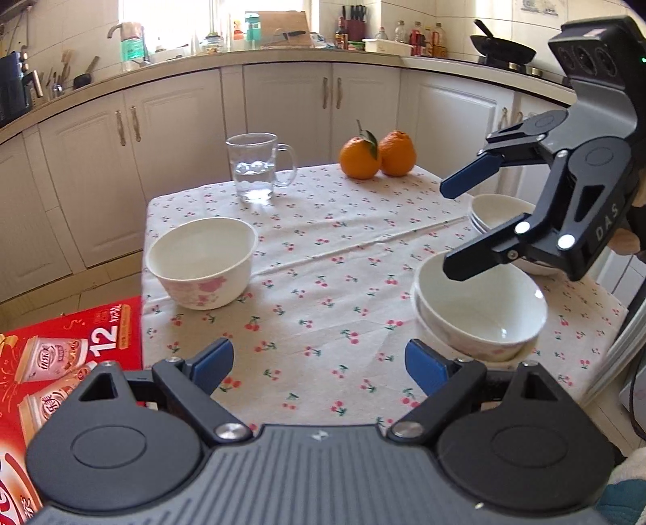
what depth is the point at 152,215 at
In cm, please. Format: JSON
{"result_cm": 43.3}
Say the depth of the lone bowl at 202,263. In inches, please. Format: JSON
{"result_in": 12.2}
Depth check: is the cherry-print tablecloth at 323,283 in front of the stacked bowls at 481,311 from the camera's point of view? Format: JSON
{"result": false}
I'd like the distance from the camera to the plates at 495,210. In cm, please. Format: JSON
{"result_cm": 41.3}
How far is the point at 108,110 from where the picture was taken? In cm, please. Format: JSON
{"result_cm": 76.2}
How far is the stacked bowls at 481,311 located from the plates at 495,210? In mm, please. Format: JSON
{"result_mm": 247}
